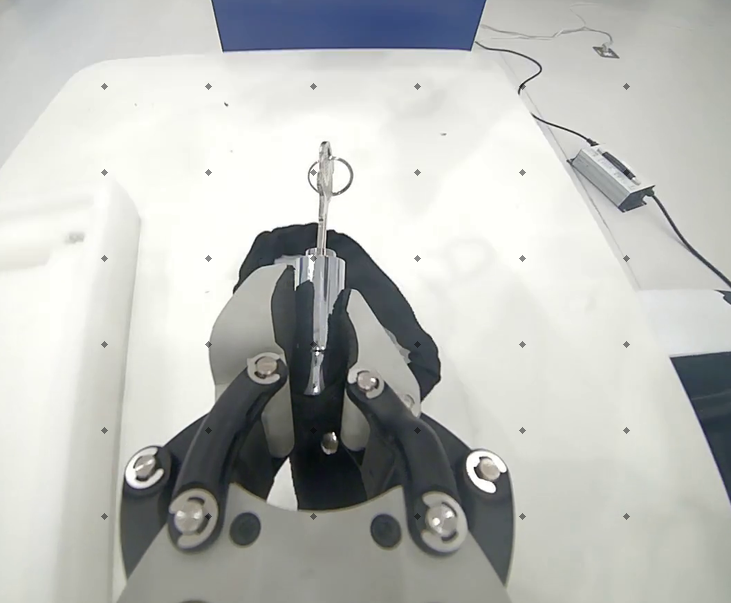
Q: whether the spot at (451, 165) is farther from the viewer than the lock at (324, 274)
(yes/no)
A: Yes.
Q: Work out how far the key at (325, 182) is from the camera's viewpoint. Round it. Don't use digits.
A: Thirteen centimetres.
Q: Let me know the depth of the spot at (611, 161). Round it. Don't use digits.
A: One hundred twenty-six centimetres.
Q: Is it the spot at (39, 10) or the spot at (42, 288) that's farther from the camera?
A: The spot at (39, 10).
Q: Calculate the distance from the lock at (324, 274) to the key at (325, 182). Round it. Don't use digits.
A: Four centimetres.
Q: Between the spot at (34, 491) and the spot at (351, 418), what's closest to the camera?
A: The spot at (351, 418).
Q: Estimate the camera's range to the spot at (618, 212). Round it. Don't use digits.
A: One hundred twenty-three centimetres.
